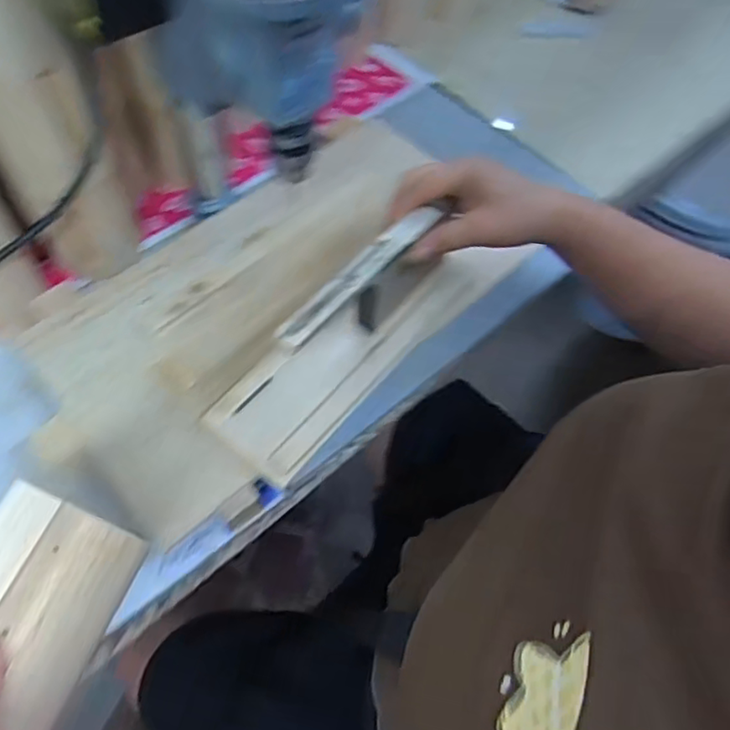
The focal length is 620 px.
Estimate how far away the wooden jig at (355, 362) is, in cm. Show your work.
Edge pixels: (271, 483), (530, 246)
Physical span ≈ 26.6 cm
Span in pixels = √((530 - 271)² + (483 - 246)²) = 351 px
Depth = focal length × physical span / span in pixels = 620 × 26.6 / 351 = 47.0 cm
